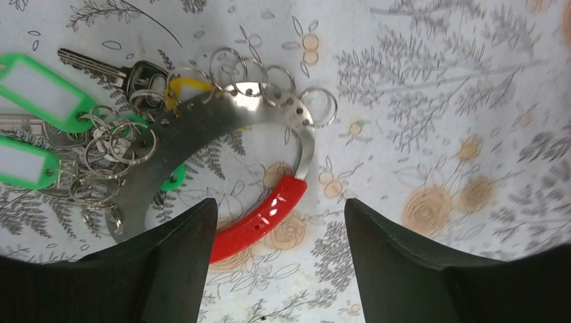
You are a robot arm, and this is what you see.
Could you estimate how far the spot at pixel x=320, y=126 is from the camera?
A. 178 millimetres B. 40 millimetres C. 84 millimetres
A
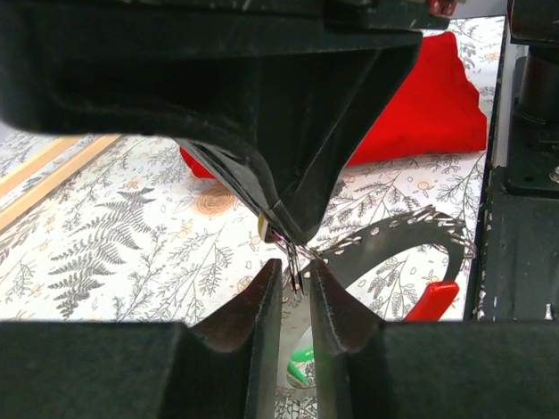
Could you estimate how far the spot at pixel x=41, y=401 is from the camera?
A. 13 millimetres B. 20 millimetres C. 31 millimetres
C
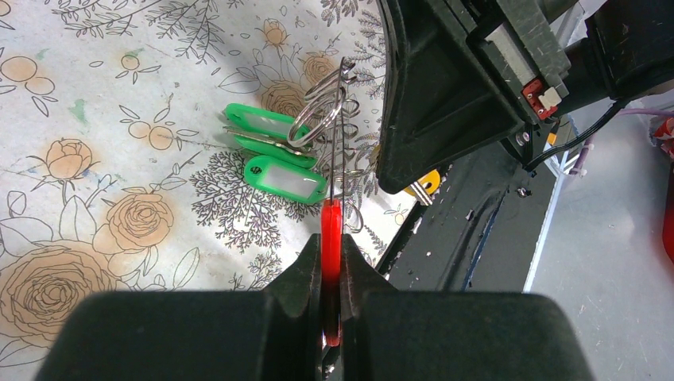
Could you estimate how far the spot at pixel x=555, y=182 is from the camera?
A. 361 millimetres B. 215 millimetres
A
